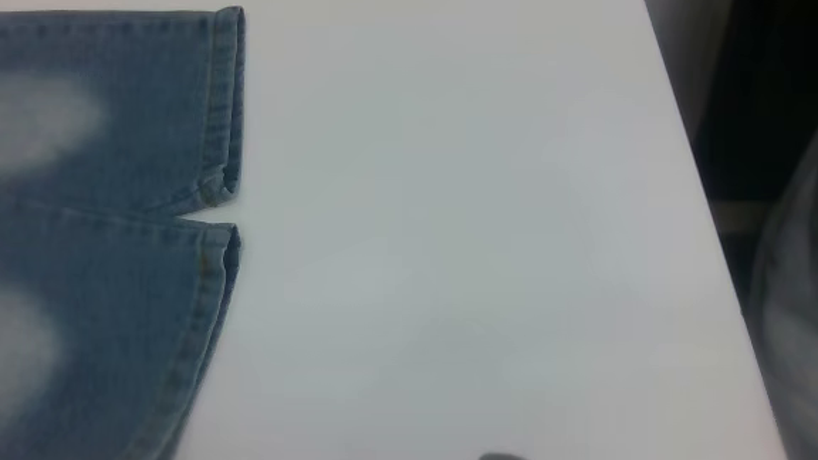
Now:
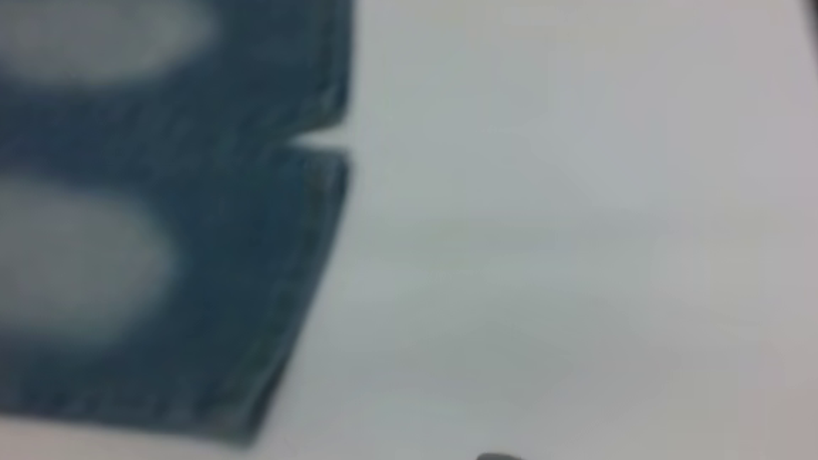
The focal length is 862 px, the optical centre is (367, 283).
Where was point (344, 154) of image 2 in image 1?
[235, 228]
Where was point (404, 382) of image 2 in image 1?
[298, 457]
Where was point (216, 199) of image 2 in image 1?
[102, 282]
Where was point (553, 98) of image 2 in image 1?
[437, 167]
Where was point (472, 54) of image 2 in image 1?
[357, 129]
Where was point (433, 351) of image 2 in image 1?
[328, 422]
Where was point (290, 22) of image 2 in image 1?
[178, 106]
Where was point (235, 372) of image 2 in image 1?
[119, 459]
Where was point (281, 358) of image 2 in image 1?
[170, 441]
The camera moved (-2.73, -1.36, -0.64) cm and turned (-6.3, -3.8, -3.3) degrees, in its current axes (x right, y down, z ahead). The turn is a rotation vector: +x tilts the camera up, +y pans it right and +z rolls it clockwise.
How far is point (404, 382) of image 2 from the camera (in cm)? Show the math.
Same point in image 1: (298, 457)
Lens distortion: small
Without the rotation = (298, 457) rotated by (6.3, 3.8, 3.3) degrees = (349, 357)
Disparity in x = 349 - 404 = -55 px
Pixels from centre = 349 - 367 = -18 px
Depth = (focal length * move right - pixels from centre * move ahead) / disparity = (862 * (-2.73) - (-18) * (-0.64)) / (-55) = (-2353.26 - 11.52) / (-55) = -2364.78 / (-55) = 43.0 cm
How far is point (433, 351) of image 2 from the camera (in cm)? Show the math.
Same point in image 1: (328, 422)
Lens distortion: small
Without the rotation = (328, 422) rotated by (6.3, 3.8, 3.3) degrees = (380, 325)
Disparity in x = 380 - 433 = -53 px
Pixels from centre = 380 - 367 = 13 px
Depth = (focal length * move right - pixels from centre * move ahead) / disparity = (862 * (-2.73) - 13 * (-0.64)) / (-53) = (-2353.26 - (-8.32)) / (-53) = -2344.94 / (-53) = 44.2 cm
